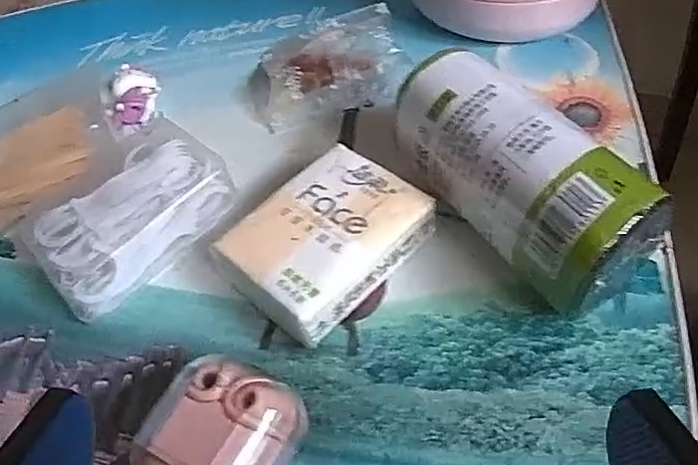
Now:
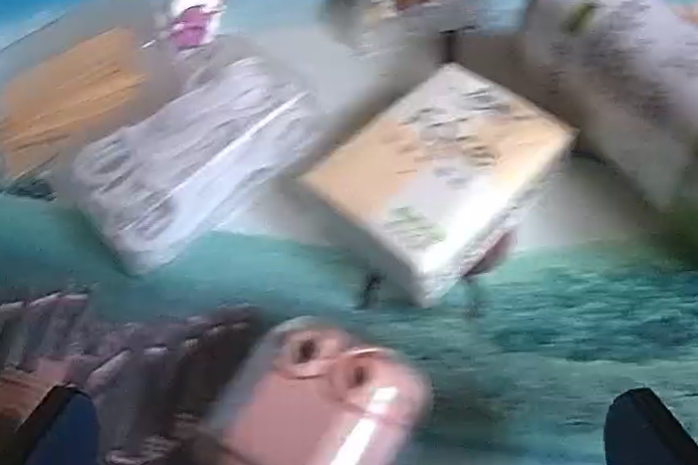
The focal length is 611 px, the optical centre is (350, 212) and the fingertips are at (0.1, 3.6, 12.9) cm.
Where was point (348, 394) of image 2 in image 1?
[241, 413]
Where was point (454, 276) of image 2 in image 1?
[331, 322]
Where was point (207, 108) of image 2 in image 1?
[142, 183]
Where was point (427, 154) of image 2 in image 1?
[313, 224]
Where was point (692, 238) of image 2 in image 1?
[535, 288]
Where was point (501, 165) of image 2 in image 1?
[371, 232]
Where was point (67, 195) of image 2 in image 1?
[27, 255]
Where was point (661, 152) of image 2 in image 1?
[505, 218]
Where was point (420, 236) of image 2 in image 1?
[301, 292]
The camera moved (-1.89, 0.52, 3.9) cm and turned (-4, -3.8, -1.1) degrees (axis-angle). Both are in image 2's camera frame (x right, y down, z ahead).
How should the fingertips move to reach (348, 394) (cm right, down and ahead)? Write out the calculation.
Same point in image 1: (241, 413)
Lens distortion: too large to triangulate
Depth by eye ≈ 11.8 cm
Right of the camera = (x - centre x) * depth / focal length = (348 - 350) * 11.8 / 611 = 0.0 cm
Down from the camera = (y - centre y) * depth / focal length = (394 - 212) * 11.8 / 611 = 3.5 cm
Offset = (right, down, depth) - fingertips = (0.0, 3.5, 11.8) - (0.1, 3.6, 12.9) = (-0.1, -0.1, -1.1) cm
Would the fingertips close on that exact spot? yes
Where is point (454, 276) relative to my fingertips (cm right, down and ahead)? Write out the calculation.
Same point in image 1: (331, 322)
Lens distortion: small
With the camera's turn undone = (331, 322) rotated by (4, 3.8, 1.1) degrees = (370, 278)
Shift in x = 370 - 454 = -84 px
Pixels from centre = 370 - 350 = 20 px
Depth = (focal length * move right - pixels from centre * move ahead) / shift = (611 * (-1.89) - 20 * 3.9) / (-84) = (-1154.79 - 78) / (-84) = -1232.79 / (-84) = 14.7 cm
Right of the camera = (x - centre x) * depth / focal length = (454 - 350) * 14.7 / 611 = 2.5 cm
Down from the camera = (y - centre y) * depth / focal length = (276 - 212) * 14.7 / 611 = 1.5 cm
Offset = (right, down, depth) - fingertips = (2.5, 1.5, 14.7) - (0.1, 3.6, 12.9) = (2.4, -2.1, 1.8) cm
Would the fingertips close on that exact spot? no
